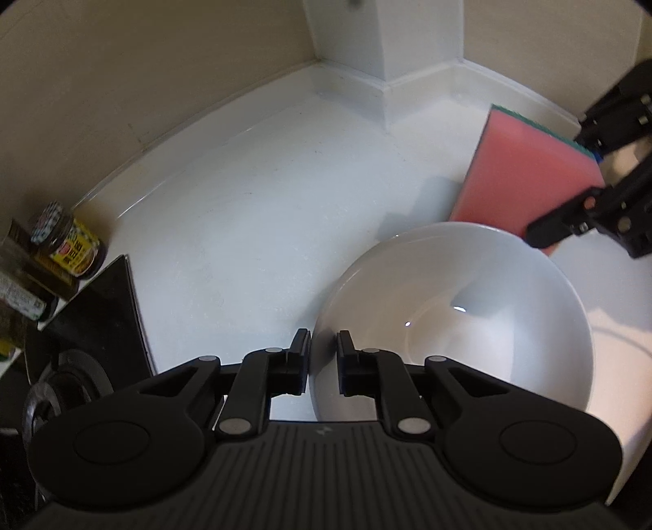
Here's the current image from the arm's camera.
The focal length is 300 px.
(1) Given the white bowl at pixel [452, 322] and the pink sponge at pixel [526, 179], return the one farther from the camera. Reply in plain English.
Solution: Out of the white bowl at pixel [452, 322] and the pink sponge at pixel [526, 179], the one further from the camera is the white bowl.
(2) I'm wondering how far the white bowl at pixel [452, 322] is from the pink sponge at pixel [526, 179]. Reply in plain English.
Solution: The distance of the pink sponge at pixel [526, 179] from the white bowl at pixel [452, 322] is about 10.7 cm.
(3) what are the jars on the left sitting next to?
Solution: The black stovetop
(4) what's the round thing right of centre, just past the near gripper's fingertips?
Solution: It's a white bowl.
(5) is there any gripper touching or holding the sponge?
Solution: Yes, a black gripper on the right is holding it.
